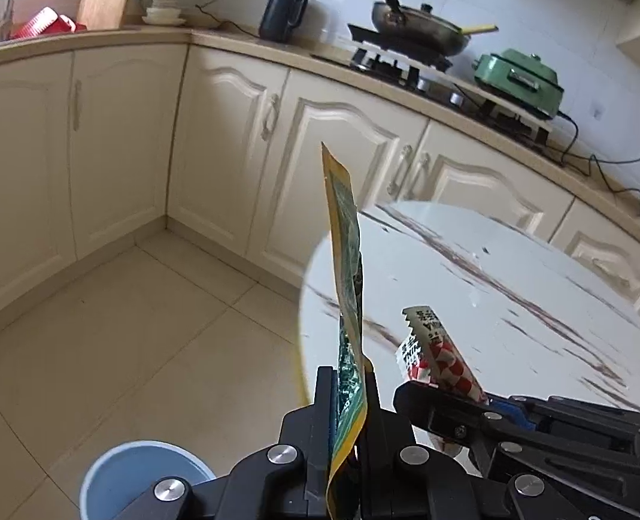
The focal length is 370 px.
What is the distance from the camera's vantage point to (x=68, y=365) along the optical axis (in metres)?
0.87

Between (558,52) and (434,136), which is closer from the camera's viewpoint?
(434,136)

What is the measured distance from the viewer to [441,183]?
3.082ft

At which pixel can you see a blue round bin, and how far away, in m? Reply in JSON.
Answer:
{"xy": [126, 477], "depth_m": 0.552}

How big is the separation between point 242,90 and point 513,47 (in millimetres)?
996

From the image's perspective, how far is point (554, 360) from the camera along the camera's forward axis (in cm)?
31.2

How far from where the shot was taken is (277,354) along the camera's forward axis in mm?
1145

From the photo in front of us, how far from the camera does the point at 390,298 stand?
1.049 ft

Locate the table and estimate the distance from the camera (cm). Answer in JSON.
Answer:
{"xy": [492, 286], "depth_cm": 39.4}

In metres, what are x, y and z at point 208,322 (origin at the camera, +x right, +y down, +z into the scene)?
(-0.356, 0.193, 1.171)

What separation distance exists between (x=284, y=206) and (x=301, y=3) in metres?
0.87

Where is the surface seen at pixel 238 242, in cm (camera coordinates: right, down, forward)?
(-28.7, -6.3, 132.7)

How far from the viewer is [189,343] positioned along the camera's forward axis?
1.08 meters

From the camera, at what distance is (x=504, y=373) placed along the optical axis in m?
0.28

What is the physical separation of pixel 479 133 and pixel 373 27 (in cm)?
80.9

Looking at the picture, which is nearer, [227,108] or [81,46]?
[81,46]

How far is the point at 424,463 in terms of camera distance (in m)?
0.07

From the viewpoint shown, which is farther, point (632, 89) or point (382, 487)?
point (632, 89)

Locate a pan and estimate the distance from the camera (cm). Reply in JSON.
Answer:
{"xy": [416, 23], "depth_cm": 90.7}

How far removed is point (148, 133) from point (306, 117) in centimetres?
52.1
